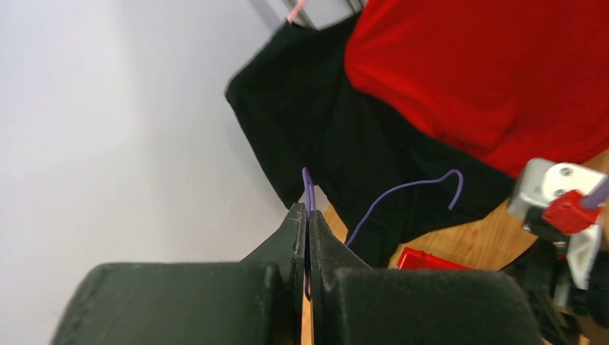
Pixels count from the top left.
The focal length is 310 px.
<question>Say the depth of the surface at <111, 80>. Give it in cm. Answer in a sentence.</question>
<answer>The distance from the camera to the surface at <111, 80> is 43.6 centimeters.</answer>
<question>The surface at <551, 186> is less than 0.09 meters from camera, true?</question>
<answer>no</answer>
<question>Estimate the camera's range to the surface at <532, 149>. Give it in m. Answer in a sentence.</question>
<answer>The camera is separated from the surface at <532, 149> by 0.517 meters.</answer>
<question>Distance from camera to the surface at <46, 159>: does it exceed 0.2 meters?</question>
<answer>yes</answer>
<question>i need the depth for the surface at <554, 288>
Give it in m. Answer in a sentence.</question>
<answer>From the viewpoint of this photo, the surface at <554, 288> is 0.221 meters away.</answer>
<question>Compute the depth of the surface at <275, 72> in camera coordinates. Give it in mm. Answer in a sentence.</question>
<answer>The depth of the surface at <275, 72> is 396 millimeters.</answer>
